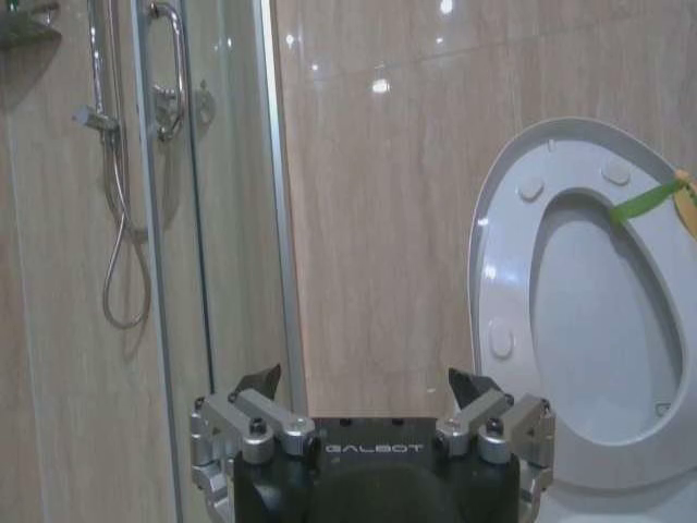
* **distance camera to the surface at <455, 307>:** 34.8 in
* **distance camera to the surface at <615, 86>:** 32.5 in
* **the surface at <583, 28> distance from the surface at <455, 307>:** 23.0 in
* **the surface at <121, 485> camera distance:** 40.6 in
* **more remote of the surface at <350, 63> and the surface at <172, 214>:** The surface at <350, 63>
